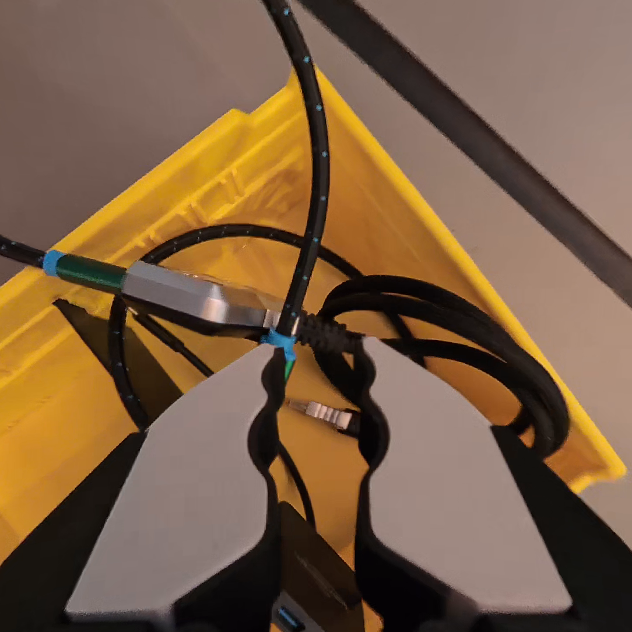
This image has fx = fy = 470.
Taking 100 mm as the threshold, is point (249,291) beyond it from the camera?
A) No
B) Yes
B) Yes
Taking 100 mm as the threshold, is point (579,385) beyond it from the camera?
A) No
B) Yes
B) Yes
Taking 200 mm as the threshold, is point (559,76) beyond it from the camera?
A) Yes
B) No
A) Yes
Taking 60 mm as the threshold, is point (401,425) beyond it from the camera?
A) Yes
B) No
A) Yes
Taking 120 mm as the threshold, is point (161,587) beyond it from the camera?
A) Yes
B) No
B) No
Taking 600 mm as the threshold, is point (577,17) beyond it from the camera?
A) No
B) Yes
A) No
